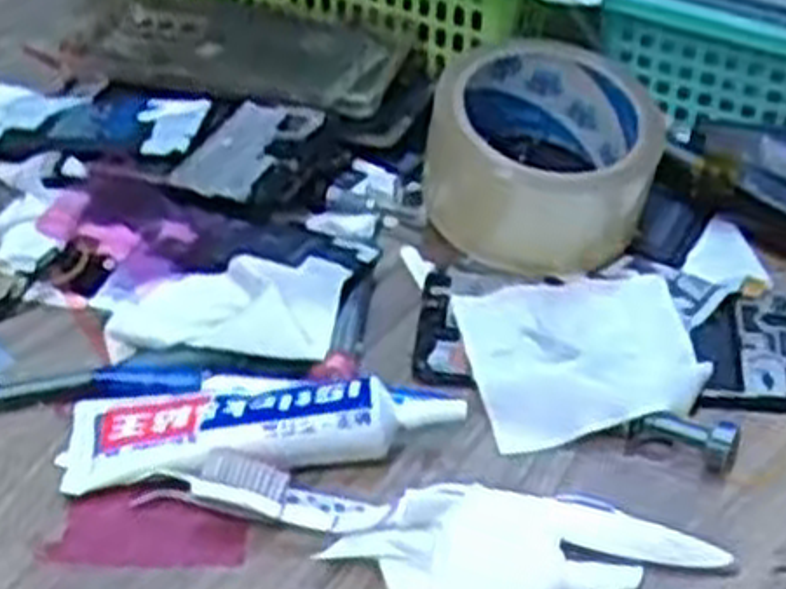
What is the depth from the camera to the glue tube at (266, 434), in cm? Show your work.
Opposite edges: (55, 458), (467, 408)
Physical size parallel to the image plane ≈ 15.0 cm
Apparent size = √((467 - 55)² + (458 - 408)²) = 415 px
Focal length ≈ 1340 px
Distance from the camera = focal length × physical size / apparent size = 1340 × 15.0 / 415 = 48.4 cm
